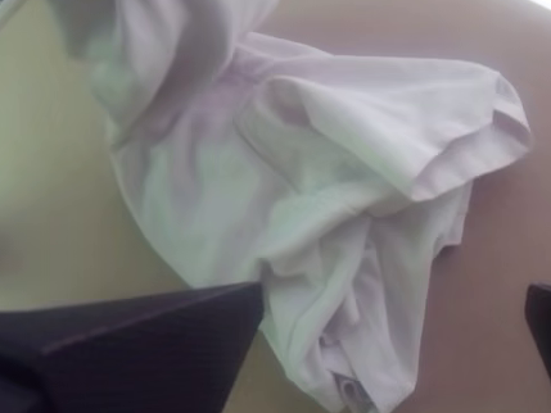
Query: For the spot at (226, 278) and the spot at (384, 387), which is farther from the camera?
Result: The spot at (226, 278).
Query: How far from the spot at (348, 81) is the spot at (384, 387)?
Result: 226 millimeters.
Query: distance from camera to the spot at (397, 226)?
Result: 293 millimeters.
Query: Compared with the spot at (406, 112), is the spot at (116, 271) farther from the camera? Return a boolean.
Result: True
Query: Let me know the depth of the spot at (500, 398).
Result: 259 millimeters.
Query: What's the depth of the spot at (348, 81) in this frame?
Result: 332 millimeters.
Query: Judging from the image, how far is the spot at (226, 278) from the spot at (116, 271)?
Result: 125 millimeters.
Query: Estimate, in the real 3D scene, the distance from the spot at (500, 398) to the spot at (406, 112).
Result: 217 millimeters.
